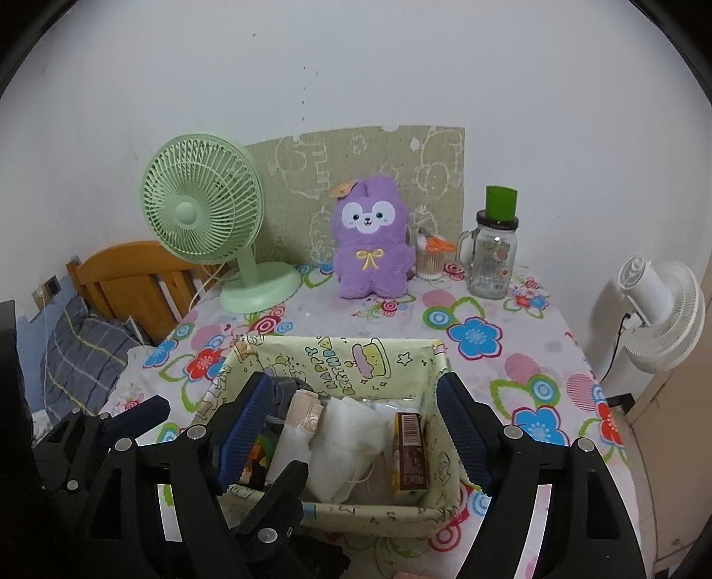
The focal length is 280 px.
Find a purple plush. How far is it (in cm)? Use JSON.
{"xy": [370, 240], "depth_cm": 43.7}
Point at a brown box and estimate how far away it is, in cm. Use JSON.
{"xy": [409, 450], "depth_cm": 18.9}
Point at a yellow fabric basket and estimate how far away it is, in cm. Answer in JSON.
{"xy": [357, 512], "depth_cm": 12.2}
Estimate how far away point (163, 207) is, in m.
0.322
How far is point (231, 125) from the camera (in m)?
0.443
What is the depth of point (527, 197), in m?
0.451
